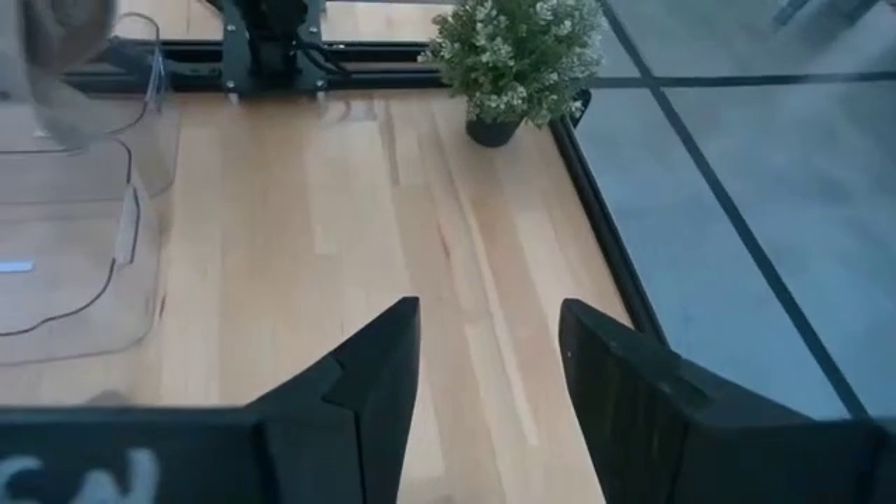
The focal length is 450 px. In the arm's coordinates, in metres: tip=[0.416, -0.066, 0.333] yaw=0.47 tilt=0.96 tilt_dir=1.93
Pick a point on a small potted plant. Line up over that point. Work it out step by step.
Small potted plant: at (517, 56)
Spot straight below the gripper: (396, 487)
Offset right in the picture ≈ 0.085 m
Offset up in the picture ≈ 0.374 m
Picture right, in the arm's axes = (cos(yaw), sin(yaw)) = (cos(0.47), sin(0.47)) = (0.892, 0.453)
Picture up, in the arm's axes = (-sin(yaw), cos(yaw)) = (-0.453, 0.892)
Move = offset right × picture right + offset up × picture up = 0.085 × (0.892, 0.453) + 0.374 × (-0.453, 0.892) = (-0.094, 0.372) m
Goal = tip + move = (0.416, -0.066) + (-0.094, 0.372) = (0.322, 0.306) m
Length of the move = √((-0.094)² + 0.372²) = 0.384 m
Lined up already (within 0.02 m)? 0.384 ≥ 0.02, so no
